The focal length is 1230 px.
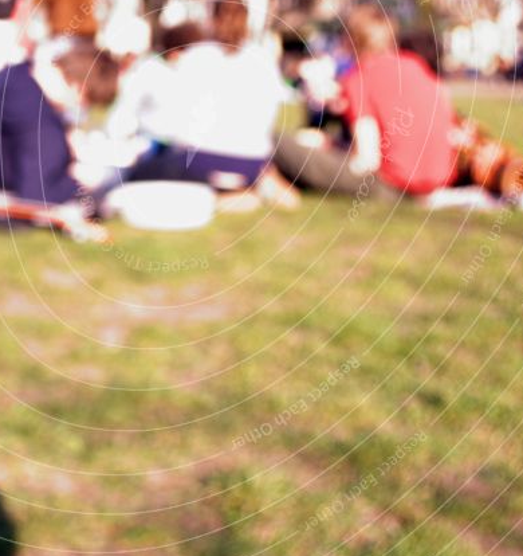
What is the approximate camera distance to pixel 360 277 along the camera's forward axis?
6947mm

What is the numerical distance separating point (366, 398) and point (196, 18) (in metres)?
6.21

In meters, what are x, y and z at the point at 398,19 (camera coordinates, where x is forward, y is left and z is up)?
(14.51, -1.64, 3.06)

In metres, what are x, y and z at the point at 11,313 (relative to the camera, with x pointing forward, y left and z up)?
(6.21, 1.26, -0.18)

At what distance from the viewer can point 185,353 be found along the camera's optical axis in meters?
5.55

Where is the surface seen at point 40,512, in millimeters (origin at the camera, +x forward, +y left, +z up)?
(3914, 694, -732)

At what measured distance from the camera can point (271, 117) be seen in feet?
31.8

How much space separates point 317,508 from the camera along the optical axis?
12.7ft

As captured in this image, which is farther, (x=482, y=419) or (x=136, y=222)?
(x=136, y=222)

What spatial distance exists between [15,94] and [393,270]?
3.01 meters

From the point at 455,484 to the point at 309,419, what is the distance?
30.1 inches

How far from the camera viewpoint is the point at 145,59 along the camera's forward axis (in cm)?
1043

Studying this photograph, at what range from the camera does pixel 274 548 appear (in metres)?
3.66

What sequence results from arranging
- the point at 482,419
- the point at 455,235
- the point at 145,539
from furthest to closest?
the point at 455,235, the point at 482,419, the point at 145,539

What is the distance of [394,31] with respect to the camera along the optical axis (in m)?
9.53

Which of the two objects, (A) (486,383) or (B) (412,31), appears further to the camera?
(B) (412,31)

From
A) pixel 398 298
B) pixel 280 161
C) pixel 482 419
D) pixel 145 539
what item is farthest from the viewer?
pixel 280 161

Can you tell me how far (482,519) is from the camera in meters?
3.76

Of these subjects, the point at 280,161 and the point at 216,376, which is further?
the point at 280,161

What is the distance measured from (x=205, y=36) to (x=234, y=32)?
516mm

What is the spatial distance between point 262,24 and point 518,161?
30.4 feet

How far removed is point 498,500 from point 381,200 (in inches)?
226

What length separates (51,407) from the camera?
15.7 ft
